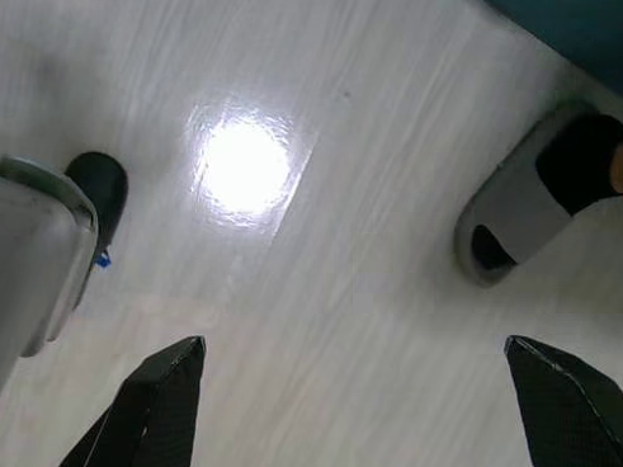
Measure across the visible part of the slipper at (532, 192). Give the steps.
Real span ≈ 10.5 cm
Edges: (500, 163), (567, 224)
Span in the image = sqrt((567 - 500)^2 + (224 - 163)^2) = 91 px
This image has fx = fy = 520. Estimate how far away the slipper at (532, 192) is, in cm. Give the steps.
Depth = focal length * real span / span in the image = 520 * 10.5 / 91 = 60.0 cm
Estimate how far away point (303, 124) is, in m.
0.565
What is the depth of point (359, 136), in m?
0.582
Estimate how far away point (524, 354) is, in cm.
10.6
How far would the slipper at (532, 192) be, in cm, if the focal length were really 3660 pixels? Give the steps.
Depth = focal length * real span / span in the image = 3660 * 10.5 / 91 = 422.3 cm
